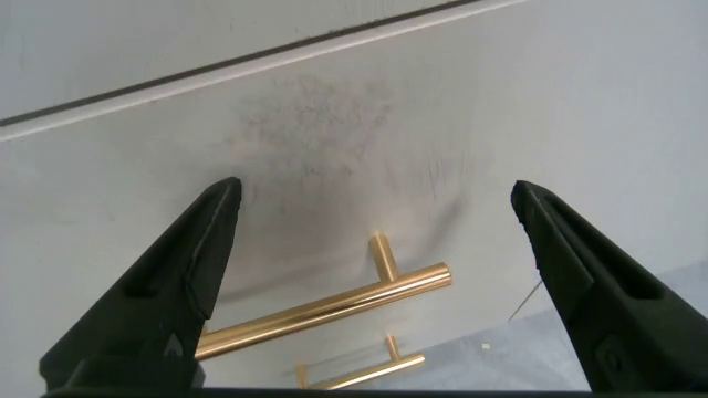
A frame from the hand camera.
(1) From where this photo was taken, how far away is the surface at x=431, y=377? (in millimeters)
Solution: ~596 mm.
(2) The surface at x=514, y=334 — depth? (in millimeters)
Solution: ~619 mm.
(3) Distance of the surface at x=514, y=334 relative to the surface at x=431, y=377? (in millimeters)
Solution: ~163 mm.
